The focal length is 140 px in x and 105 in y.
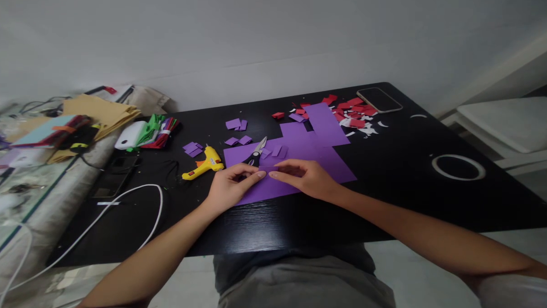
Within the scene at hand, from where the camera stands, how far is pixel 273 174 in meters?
0.273

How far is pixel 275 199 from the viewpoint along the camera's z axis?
1.082 ft

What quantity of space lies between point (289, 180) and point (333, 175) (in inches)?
5.94

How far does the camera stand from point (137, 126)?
18.80 inches

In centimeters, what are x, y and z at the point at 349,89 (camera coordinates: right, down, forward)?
(26.4, -29.8, 53.3)

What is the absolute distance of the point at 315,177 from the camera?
252mm

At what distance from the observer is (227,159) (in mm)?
396

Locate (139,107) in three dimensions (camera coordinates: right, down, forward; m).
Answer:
(-0.538, -0.250, 0.546)

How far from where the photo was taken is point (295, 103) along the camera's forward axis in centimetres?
52.7

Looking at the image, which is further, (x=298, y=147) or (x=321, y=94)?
(x=321, y=94)

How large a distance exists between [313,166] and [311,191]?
0.059m

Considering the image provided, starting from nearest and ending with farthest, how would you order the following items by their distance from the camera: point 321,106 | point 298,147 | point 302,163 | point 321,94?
point 302,163 → point 298,147 → point 321,106 → point 321,94

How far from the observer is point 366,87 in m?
0.538

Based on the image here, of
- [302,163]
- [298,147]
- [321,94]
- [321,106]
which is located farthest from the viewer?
[321,94]

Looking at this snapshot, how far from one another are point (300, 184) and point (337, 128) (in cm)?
28.2

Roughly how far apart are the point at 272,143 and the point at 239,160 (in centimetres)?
11.5

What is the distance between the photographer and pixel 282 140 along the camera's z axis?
42.9 cm

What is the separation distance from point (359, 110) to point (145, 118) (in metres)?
0.834

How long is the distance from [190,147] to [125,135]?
0.257 meters

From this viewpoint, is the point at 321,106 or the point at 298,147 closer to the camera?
the point at 298,147

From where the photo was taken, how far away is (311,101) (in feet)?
1.710

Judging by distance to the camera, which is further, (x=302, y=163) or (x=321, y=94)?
(x=321, y=94)

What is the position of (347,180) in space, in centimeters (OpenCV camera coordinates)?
(16.9, 8.0, 34.5)
